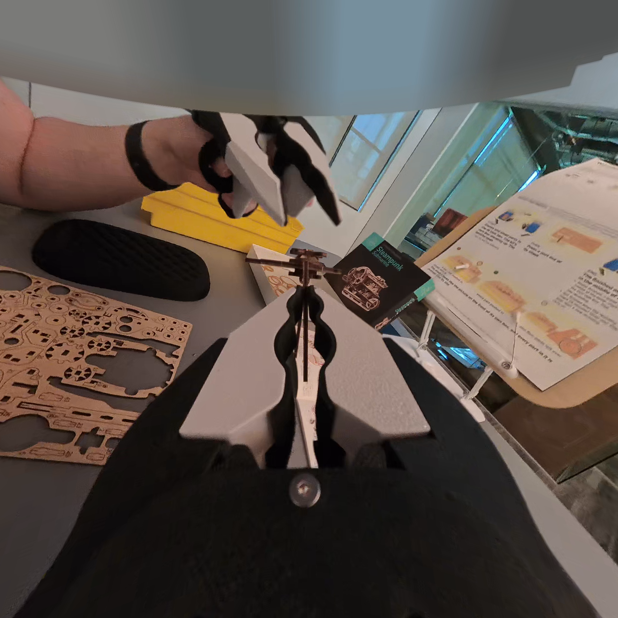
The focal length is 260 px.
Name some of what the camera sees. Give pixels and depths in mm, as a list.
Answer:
- dark product box [378,284]: 515 mm
- propped instruction sheet [541,271]: 417 mm
- small dark wooden model assembly [302,264]: 162 mm
- grey counter [227,311]: 375 mm
- yellow bin [207,217]: 472 mm
- laser-cut plywood parts sheet [77,361]: 215 mm

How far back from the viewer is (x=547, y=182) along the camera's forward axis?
47.9 centimetres

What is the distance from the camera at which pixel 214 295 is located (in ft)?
1.273

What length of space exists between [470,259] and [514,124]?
486.0cm

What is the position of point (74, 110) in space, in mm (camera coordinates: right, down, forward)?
(-1780, -1502, 1965)

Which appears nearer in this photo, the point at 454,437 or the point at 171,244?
the point at 454,437

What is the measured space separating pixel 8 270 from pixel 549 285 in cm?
67.8

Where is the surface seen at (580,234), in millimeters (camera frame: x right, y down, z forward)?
(427, -117, 407)

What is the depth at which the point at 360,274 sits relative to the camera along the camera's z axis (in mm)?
550

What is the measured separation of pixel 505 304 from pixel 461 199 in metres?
4.707

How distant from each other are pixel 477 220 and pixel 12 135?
0.688 m

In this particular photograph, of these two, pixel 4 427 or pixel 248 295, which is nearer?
pixel 4 427

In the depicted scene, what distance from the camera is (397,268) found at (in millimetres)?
506

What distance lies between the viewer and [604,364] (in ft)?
1.099

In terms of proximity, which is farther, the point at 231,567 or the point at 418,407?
the point at 418,407

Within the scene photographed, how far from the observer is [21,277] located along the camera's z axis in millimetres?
251

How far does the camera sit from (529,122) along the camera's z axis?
3.579 metres

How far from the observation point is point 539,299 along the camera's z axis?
40.3cm
